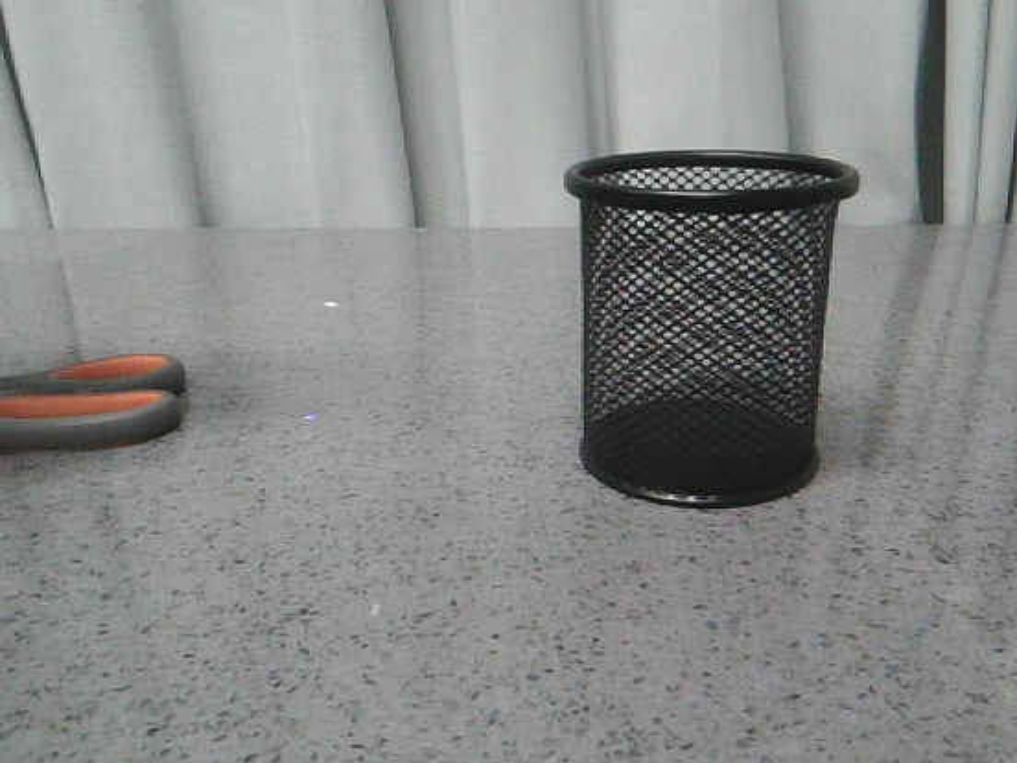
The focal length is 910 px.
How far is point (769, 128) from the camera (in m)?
0.64
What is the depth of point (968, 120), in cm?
65.8
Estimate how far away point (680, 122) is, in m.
0.65
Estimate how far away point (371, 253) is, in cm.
68.0
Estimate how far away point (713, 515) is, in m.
0.28
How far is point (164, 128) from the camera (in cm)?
64.6
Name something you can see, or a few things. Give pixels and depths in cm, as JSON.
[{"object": "grey-white curtain", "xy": [153, 113], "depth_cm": 64.0}, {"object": "black mesh pen bucket", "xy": [706, 340], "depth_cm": 26.0}]
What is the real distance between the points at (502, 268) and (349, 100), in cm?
15.7
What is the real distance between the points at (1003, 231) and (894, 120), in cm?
12.1
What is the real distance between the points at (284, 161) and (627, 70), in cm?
26.9
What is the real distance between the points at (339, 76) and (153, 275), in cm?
21.1
